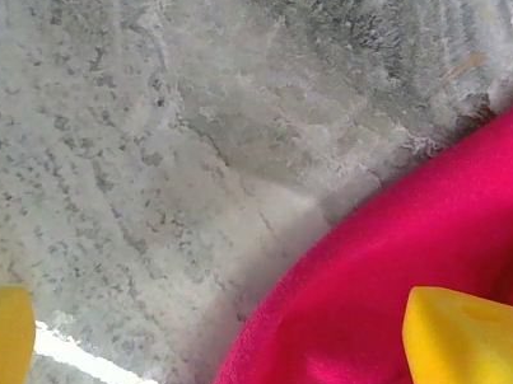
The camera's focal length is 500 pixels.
Q: fingertips to the inside-out t-shirt at [395, 256], forward component along the gripper's axis only?
A) 0.042 meters
B) 0.021 meters
A: B
Q: With a tolerance of 0.03 meters, is the gripper pointed at the inside-out t-shirt at [395, 256]?
A) Yes
B) No
A: B
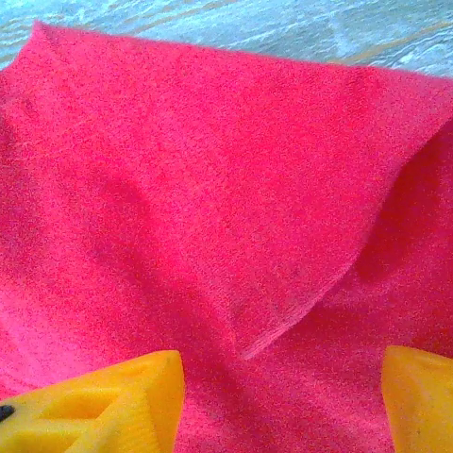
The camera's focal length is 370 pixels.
Q: fingertips to the t-shirt at [287, 236], forward component along the gripper's axis only?
A) 0.029 meters
B) 0.013 meters
A: A
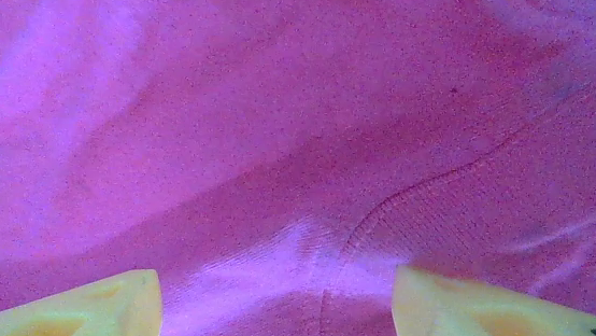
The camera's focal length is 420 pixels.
Q: fingertips to the cloth at [250, 31], forward component along the gripper's axis only?
A) 0.084 meters
B) 0.044 meters
C) 0.012 meters
D) 0.023 meters
A: B
